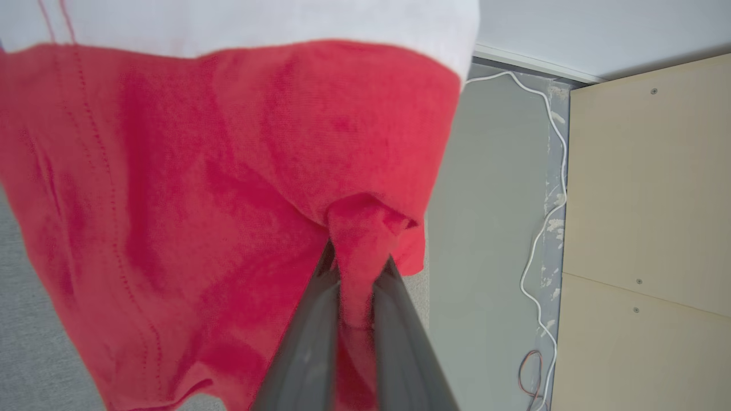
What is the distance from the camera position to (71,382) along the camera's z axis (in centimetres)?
15.7

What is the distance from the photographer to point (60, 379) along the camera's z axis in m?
0.154
